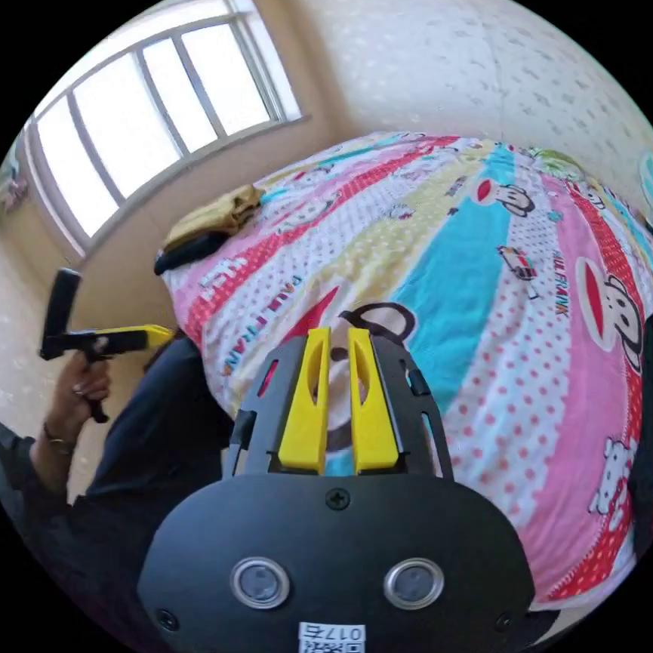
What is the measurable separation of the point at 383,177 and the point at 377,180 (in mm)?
32

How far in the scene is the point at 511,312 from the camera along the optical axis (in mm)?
201

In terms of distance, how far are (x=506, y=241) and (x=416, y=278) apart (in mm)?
212

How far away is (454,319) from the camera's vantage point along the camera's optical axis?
8.64 inches

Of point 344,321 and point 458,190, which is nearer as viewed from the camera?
point 344,321

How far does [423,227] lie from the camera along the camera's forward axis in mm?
339

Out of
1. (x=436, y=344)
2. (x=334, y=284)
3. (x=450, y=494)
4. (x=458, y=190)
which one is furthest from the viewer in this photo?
(x=458, y=190)

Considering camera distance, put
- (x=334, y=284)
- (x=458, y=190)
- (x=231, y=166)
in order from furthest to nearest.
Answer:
1. (x=231, y=166)
2. (x=458, y=190)
3. (x=334, y=284)

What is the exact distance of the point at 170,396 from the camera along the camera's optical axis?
0.884 feet

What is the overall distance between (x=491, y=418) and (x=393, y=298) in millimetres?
176

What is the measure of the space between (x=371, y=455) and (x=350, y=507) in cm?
2.0

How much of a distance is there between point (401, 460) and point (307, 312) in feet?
0.788

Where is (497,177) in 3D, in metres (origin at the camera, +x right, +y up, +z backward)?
(0.530, 0.482, -0.433)

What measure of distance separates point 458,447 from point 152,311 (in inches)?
67.94

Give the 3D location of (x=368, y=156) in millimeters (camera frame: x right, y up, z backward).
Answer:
(179, 770, -774)

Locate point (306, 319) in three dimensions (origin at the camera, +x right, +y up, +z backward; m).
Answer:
(-0.026, 0.009, -0.277)

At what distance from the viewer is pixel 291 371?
8.9cm

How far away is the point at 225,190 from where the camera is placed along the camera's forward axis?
1.243 metres

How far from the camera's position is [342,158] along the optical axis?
0.843 metres

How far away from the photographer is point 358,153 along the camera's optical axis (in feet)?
2.821

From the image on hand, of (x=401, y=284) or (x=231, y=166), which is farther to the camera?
(x=231, y=166)

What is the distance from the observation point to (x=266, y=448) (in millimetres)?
61

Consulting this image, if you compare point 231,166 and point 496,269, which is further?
point 231,166
